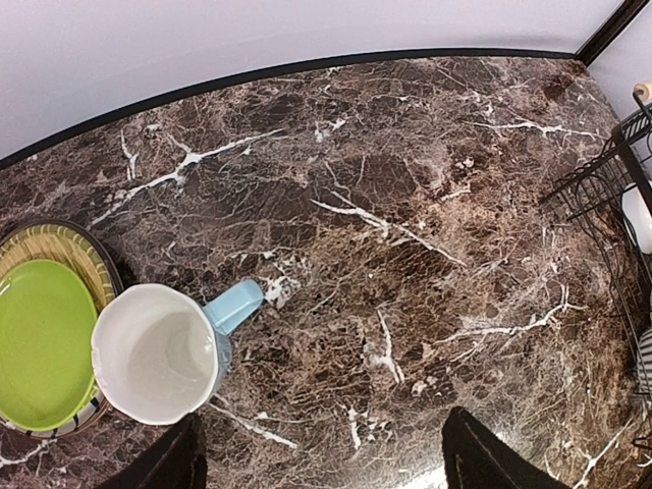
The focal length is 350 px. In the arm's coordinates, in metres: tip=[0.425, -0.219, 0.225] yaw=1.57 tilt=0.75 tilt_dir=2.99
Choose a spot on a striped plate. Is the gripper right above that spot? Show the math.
Striped plate: pixel (73, 247)
Where the gripper would land: (292, 383)
Error right in the image ≈ -0.199 m
Error up in the image ≈ 0.107 m
Image right, in the arm's axes = (cos(yaw), sin(yaw)) = (cos(1.57), sin(1.57)) = (0.001, 1.000)
Image up, in the arm's axes = (-sin(yaw), cos(yaw)) = (-1.000, 0.001)
Move = error right * image right + error up * image up = -0.199 * (0.001, 1.000) + 0.107 * (-1.000, 0.001) = (-0.107, -0.199) m
New position = tip + move = (0.425, -0.219) + (-0.107, -0.199) = (0.318, -0.418) m
Distance to move = sqrt((-0.107)^2 + (-0.199)^2) = 0.226 m
Lined up (within 0.02 m)? 0.226 >= 0.02, so no
